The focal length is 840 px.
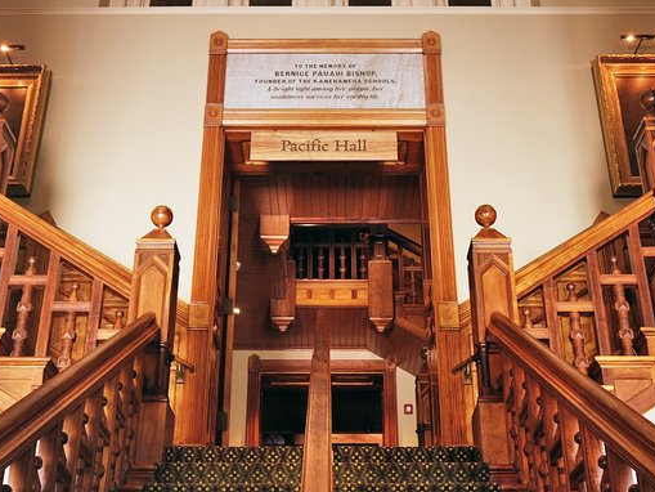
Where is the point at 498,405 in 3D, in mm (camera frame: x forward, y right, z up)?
(4078, 830, -771)

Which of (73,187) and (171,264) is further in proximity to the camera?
(73,187)

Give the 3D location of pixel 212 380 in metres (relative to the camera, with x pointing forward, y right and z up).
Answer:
(5.71, -0.78, -0.91)

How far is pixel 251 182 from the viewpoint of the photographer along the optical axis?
752 cm

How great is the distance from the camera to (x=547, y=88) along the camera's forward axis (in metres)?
6.60

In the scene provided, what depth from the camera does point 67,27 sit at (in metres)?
6.89

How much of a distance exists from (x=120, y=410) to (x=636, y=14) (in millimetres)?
5360

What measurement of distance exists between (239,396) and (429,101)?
5.69 metres

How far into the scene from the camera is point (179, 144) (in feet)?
20.9

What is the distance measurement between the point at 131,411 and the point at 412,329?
20.5ft

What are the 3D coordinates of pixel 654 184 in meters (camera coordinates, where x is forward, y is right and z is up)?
(5.02, 1.94, 0.36)

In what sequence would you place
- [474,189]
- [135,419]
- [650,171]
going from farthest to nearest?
[474,189], [650,171], [135,419]

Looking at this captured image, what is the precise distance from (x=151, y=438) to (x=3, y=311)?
4.44 ft

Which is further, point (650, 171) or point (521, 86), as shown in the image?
point (521, 86)

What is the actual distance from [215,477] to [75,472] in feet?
2.84

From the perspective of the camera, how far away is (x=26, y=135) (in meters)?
6.33

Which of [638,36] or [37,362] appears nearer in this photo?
[37,362]

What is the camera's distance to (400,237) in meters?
10.9

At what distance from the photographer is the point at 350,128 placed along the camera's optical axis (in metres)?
6.38

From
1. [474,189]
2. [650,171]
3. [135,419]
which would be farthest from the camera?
[474,189]

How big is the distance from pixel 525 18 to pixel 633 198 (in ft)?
5.91

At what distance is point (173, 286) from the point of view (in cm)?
444

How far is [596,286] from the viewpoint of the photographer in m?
4.84
